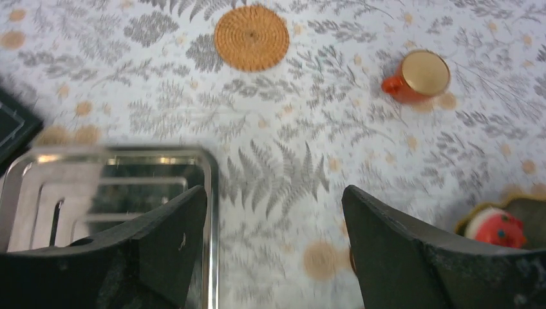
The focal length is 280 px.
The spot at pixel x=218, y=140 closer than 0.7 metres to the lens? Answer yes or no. Yes.
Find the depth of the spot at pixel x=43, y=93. 0.360 metres.
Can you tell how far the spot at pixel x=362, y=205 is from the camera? 0.119 metres.
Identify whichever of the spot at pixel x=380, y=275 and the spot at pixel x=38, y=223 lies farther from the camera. The spot at pixel x=38, y=223.
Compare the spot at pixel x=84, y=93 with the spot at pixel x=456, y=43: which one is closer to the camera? The spot at pixel x=84, y=93.
